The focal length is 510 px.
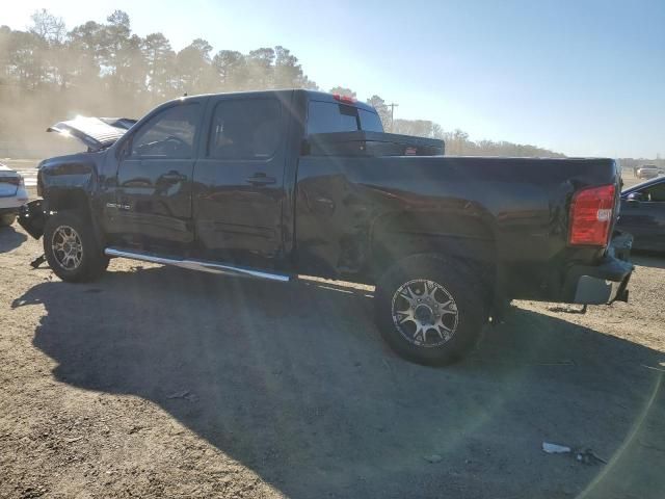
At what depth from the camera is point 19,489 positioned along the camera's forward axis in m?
2.37

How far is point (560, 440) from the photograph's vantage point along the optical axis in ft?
9.61

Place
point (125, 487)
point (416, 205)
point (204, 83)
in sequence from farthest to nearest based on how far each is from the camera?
point (204, 83) > point (416, 205) > point (125, 487)

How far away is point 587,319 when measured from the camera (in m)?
5.29

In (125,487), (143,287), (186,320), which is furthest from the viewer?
(143,287)

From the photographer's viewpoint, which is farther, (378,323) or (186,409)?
(378,323)

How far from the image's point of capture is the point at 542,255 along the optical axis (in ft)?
11.4

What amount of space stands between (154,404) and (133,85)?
268ft

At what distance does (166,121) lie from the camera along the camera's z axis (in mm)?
5332

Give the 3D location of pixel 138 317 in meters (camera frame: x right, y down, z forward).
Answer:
(-1.81, 0.64, 4.80)

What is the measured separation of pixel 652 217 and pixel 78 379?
886 centimetres

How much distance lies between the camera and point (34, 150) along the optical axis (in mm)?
52969

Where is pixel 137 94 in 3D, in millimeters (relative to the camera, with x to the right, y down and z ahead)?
(-29386, -23430, 77375)

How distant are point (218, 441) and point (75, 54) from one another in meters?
82.3

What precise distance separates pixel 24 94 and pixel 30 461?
8228 centimetres

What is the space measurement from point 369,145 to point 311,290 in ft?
7.79

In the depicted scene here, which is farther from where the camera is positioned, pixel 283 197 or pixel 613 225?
pixel 283 197

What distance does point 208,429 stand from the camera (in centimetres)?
292

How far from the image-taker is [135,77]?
74.9 m

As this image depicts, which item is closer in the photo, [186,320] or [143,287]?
[186,320]

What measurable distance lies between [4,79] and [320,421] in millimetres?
81661

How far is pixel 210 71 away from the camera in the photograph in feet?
252

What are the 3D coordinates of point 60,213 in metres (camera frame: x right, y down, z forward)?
(-3.12, -0.41, 5.88)
